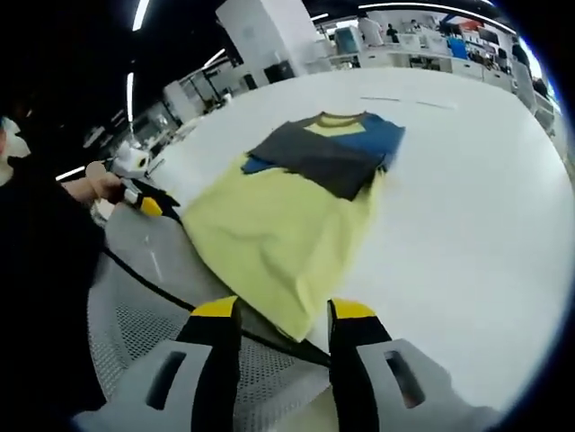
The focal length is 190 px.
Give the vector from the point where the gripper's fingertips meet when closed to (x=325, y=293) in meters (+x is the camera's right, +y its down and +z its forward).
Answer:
(0.029, 0.020, 0.043)

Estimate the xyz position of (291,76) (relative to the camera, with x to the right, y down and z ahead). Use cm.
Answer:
(11.8, -212.1, 231.0)

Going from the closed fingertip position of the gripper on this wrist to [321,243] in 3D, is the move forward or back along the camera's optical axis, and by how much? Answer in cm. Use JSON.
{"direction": "forward", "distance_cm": 7.8}

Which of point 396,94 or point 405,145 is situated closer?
point 405,145

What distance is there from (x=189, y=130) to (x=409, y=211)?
1.538 meters

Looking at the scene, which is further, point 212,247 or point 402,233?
point 212,247

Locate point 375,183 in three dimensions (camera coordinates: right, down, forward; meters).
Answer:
(0.121, -0.044, 0.227)

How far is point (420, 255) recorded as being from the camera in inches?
6.11

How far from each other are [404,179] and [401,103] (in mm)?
322

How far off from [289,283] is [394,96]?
0.568 m

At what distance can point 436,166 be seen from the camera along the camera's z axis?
210mm

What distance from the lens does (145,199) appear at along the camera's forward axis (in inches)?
12.01

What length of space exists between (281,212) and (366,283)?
149 millimetres

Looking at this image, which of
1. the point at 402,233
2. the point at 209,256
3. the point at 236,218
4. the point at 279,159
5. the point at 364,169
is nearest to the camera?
the point at 402,233

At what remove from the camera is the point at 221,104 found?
1.446m

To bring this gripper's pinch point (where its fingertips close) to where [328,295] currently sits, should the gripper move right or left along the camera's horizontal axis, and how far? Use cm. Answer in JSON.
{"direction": "right", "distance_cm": 3.2}

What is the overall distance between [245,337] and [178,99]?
653.9 centimetres

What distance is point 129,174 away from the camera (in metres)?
0.307

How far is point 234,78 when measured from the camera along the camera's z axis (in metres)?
4.171

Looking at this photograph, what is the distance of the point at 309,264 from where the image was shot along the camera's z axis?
0.192m

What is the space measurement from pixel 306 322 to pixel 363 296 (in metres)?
0.058

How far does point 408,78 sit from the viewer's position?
19.12 inches

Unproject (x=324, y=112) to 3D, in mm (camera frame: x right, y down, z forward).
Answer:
(108, -274, 438)

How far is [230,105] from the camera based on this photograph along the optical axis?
1274 mm

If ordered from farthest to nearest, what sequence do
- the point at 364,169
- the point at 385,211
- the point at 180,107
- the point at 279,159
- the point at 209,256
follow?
the point at 180,107, the point at 279,159, the point at 209,256, the point at 364,169, the point at 385,211

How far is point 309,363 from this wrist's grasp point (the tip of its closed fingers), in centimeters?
8.0

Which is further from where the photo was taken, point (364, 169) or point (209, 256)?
point (209, 256)
